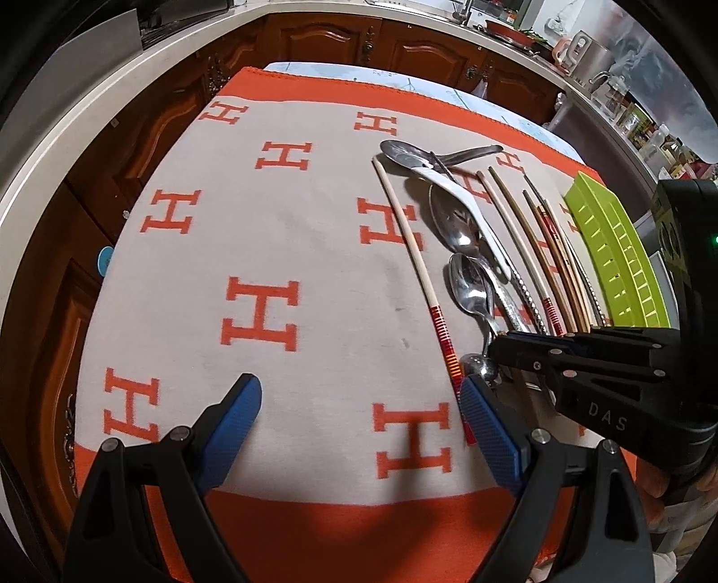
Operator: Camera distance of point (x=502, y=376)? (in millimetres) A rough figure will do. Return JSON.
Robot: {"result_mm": 163}
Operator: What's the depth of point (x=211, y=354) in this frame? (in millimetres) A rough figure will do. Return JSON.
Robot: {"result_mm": 142}
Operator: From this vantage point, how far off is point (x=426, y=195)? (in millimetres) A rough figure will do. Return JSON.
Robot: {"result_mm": 219}
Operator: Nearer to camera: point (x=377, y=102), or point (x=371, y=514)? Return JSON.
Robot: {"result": "point (x=371, y=514)"}
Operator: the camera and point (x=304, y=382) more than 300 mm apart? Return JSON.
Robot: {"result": false}
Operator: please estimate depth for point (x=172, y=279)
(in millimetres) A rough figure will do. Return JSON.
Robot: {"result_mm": 154}
